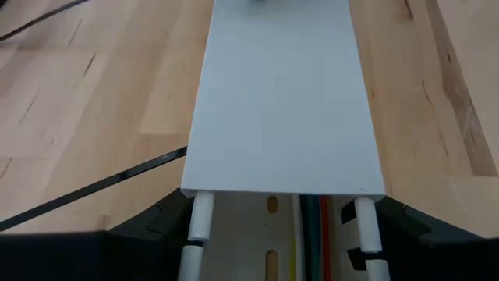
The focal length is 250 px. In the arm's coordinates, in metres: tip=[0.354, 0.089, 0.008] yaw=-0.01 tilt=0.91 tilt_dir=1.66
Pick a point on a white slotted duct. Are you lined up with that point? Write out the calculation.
White slotted duct: pixel (240, 238)
Where the gripper would land, going straight down: (275, 187)
Gap right in the image ≈ -0.017 m
Gap up in the image ≈ -0.017 m
Image right, in the arm's axes = (cos(yaw), sin(yaw)) = (cos(-0.01), sin(-0.01)) = (1.000, -0.010)
Image up, in the arm's axes = (-sin(yaw), cos(yaw)) = (0.010, 1.000)
Move = gap right * image right + gap up * image up = -0.017 * (1.000, -0.010) + (-0.017) * (0.010, 1.000) = (-0.017, -0.017) m
Goal = tip + move = (0.354, 0.089) + (-0.017, -0.017) = (0.337, 0.072) m
Distance to move = sqrt((-0.017)^2 + (-0.017)^2) = 0.024 m
Lined up (within 0.02 m)? 0.024 >= 0.02, so no
